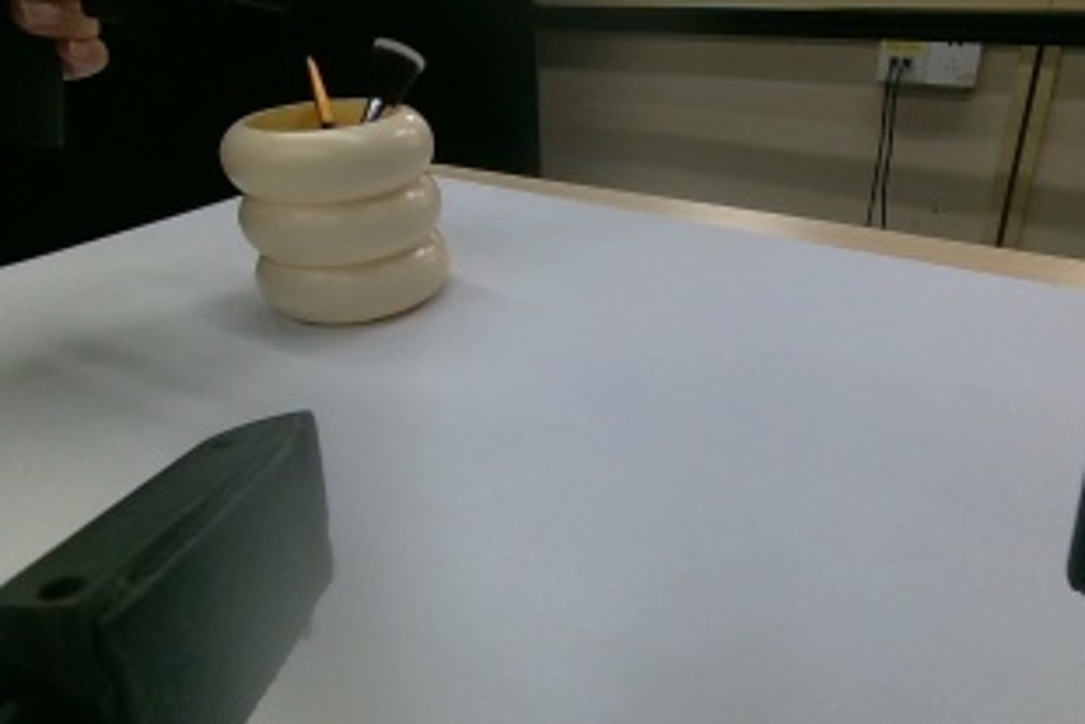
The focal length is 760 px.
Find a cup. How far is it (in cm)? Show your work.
Location: (337, 204)
Endpoints: (243, 223), (438, 199)
Size in the image = √((438 − 243)² + (223 − 199)²) = 196 px
Real size ≈ 9.5 cm
Depth = focal length × real size / size in the image = 760 × 9.5 / 196 = 36.8 cm
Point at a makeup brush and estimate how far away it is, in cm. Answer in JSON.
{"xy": [397, 68], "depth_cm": 39.2}
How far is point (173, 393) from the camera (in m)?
0.342
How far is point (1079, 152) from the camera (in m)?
1.341
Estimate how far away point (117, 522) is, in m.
0.063
